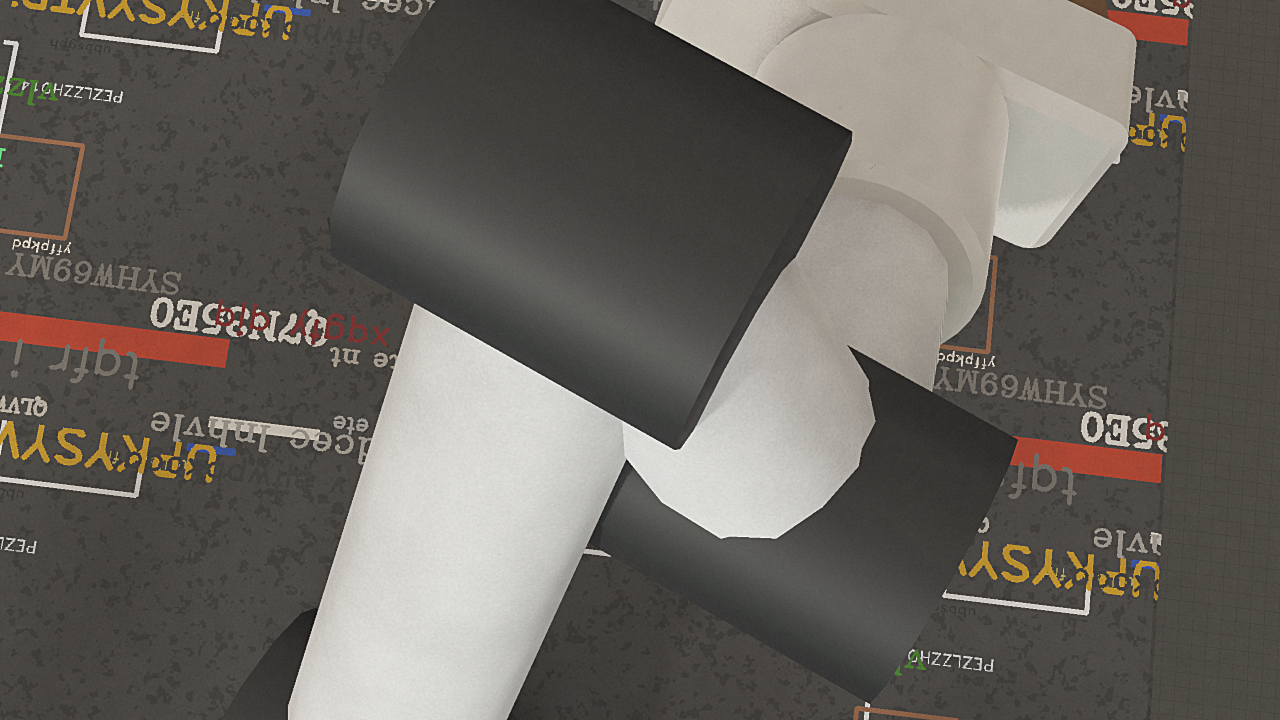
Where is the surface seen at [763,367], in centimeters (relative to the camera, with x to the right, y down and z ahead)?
(2.4, 0.1, 39.5)

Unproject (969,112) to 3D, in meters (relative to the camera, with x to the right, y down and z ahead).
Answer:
(0.082, -0.062, 0.509)

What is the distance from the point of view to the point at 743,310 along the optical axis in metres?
0.350

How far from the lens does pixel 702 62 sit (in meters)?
0.370

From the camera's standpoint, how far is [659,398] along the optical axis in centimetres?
36.0

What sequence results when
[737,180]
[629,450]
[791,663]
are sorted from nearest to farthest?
[737,180] < [629,450] < [791,663]

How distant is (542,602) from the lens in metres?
0.445

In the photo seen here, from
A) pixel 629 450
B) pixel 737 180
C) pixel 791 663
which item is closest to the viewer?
pixel 737 180

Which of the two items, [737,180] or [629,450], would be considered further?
[629,450]

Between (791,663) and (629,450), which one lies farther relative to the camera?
(791,663)

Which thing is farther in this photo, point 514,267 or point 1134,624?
point 1134,624

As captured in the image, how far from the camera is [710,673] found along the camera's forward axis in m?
0.725

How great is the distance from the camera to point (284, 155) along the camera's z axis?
0.767 metres

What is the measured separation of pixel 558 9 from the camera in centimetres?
36.3

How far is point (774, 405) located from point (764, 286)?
1.56 inches

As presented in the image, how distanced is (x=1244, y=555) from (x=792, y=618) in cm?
134.0

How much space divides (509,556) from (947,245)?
140 mm

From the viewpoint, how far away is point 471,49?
13.98 inches

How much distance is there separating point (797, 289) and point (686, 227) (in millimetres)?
59

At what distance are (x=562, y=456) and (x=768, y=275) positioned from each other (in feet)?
0.206

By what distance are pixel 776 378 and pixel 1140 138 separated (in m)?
0.422

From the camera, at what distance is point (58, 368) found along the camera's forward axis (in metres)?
0.745

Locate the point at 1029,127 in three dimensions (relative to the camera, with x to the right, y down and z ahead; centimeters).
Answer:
(10.3, -6.1, 54.0)
